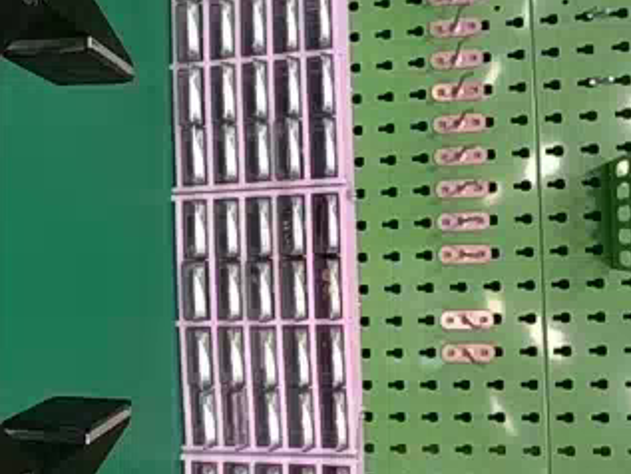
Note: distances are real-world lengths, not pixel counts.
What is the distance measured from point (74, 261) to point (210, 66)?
0.302 m

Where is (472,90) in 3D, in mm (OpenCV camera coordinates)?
(240, -223, 642)

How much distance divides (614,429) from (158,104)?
77.2cm

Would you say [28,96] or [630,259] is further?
[630,259]

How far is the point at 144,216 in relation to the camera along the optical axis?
503 mm

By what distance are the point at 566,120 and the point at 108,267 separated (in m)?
0.639

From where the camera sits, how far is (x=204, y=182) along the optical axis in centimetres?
55.7

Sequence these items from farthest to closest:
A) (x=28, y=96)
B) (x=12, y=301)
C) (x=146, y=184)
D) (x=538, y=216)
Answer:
(x=538, y=216) > (x=146, y=184) > (x=28, y=96) > (x=12, y=301)

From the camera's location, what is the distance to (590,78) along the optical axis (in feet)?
2.014

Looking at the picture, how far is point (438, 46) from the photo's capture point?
25.70 inches

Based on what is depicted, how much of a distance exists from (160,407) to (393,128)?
0.511 meters

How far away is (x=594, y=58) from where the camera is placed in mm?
611

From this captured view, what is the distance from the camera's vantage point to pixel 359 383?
616 mm

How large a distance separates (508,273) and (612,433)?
0.274 m

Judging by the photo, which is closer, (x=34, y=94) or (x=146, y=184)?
(x=34, y=94)

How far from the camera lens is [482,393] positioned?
63.1 cm

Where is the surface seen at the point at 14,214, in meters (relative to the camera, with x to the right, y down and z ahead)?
(-0.225, -0.017, 0.333)

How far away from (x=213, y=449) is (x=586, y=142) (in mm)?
672

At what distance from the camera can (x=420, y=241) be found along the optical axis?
2.144ft

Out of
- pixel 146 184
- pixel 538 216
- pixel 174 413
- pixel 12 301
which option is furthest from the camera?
pixel 538 216

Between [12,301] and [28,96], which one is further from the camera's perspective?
[28,96]

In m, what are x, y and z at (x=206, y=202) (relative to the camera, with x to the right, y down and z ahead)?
(-0.138, -0.044, 0.555)

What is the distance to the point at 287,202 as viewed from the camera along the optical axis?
0.541 meters
